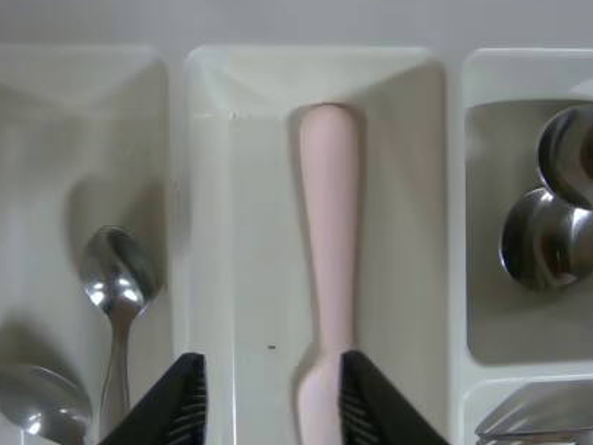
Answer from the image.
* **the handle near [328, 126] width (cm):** 1.8
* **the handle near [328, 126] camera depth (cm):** 18.2
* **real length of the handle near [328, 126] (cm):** 9.7
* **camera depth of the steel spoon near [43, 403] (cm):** 16.4
